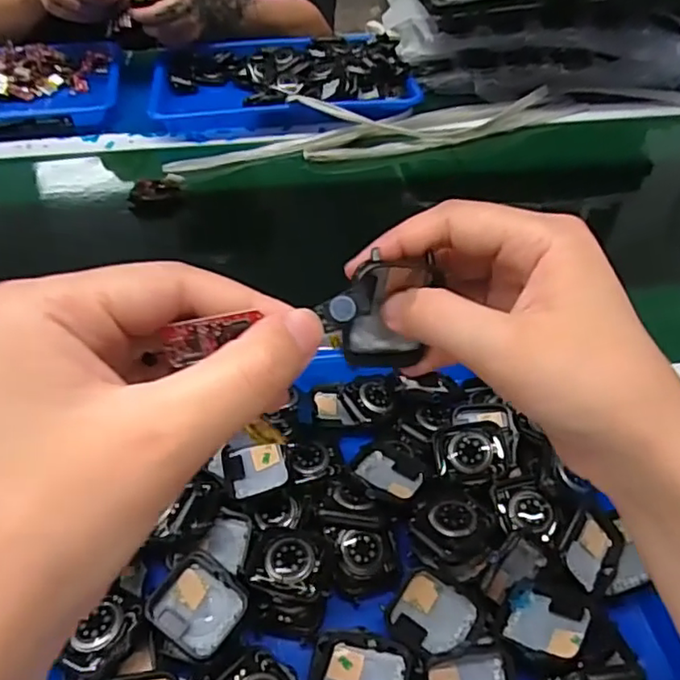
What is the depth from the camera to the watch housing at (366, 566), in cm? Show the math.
Edge pixels: (334, 563), (399, 563)
Physical size across the view ≈ 3.4 cm
Apparent size = 399 − 334 = 65 px
Focal length ≈ 610 px
Depth = focal length × physical size ÷ apparent size = 610 × 3.4 ÷ 65 = 31.9 cm
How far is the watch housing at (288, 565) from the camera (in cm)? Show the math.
Edge pixels: (246, 567), (330, 567)
Physical size across the view ≈ 4.4 cm
Apparent size = 330 − 246 = 84 px
Depth = focal length × physical size ÷ apparent size = 610 × 4.4 ÷ 84 = 32.0 cm
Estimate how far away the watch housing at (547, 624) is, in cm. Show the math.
Edge pixels: (507, 605), (586, 635)
Physical size across the view ≈ 4.0 cm
Apparent size = √((586 − 507)² + (635 − 605)²) = 85 px
Depth = focal length × physical size ÷ apparent size = 610 × 4.0 ÷ 85 = 28.7 cm
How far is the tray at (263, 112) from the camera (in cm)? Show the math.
Edge pixels: (148, 101), (419, 85)
Physical size across the view ≈ 35.2 cm
Apparent size = √((419 − 148)² + (101 − 85)²) = 271 px
Depth = focal length × physical size ÷ apparent size = 610 × 35.2 ÷ 271 = 79.2 cm
